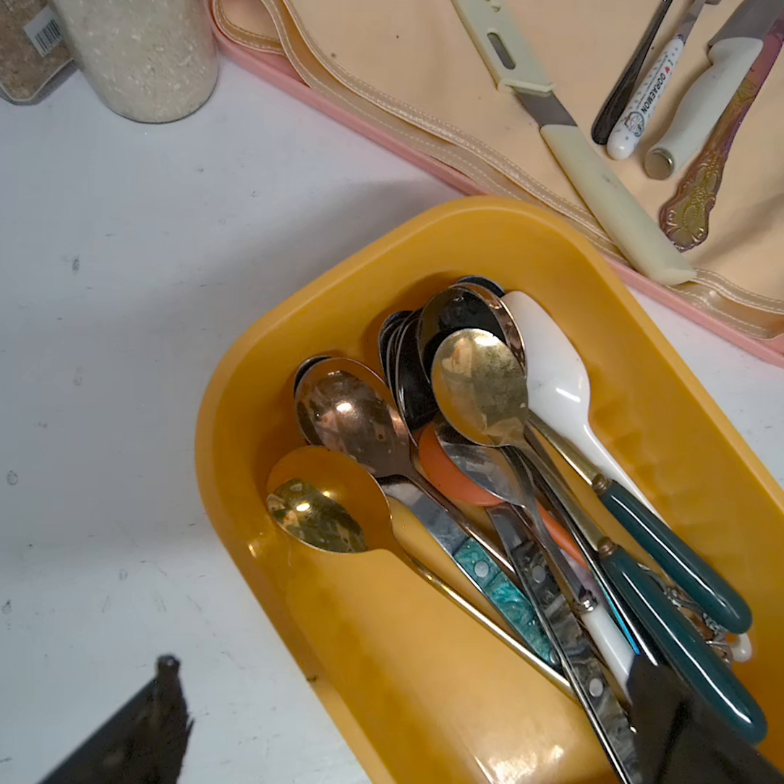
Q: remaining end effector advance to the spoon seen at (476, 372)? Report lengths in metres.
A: Approx. 0.125 metres.
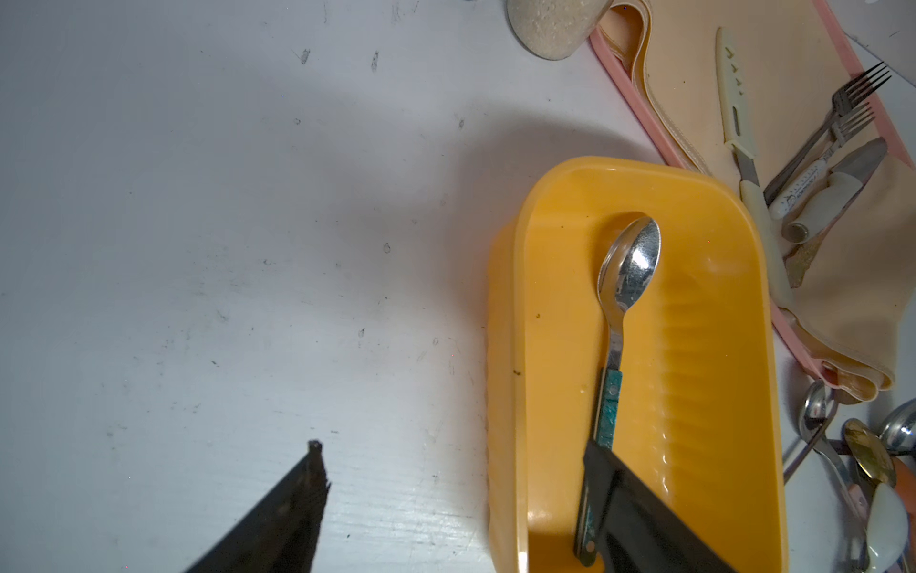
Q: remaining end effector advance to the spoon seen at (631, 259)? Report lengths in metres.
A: Approx. 0.132 metres.
